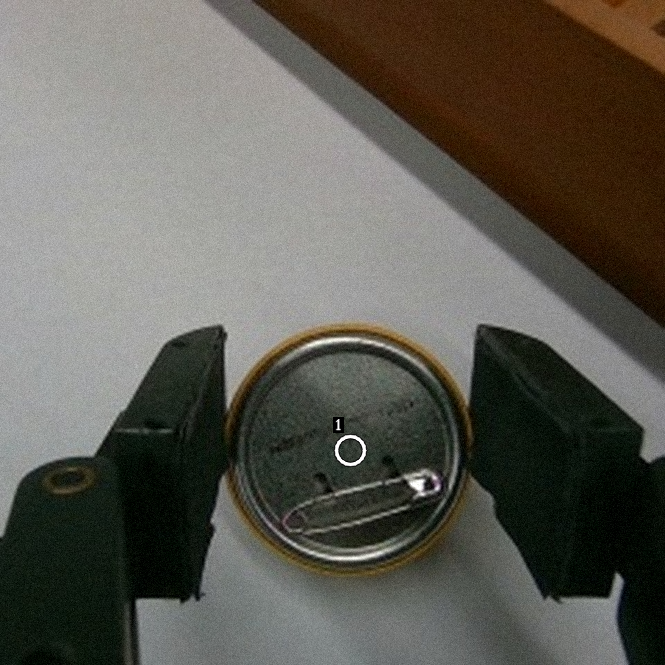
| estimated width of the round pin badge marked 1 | 3.6 centimeters. |
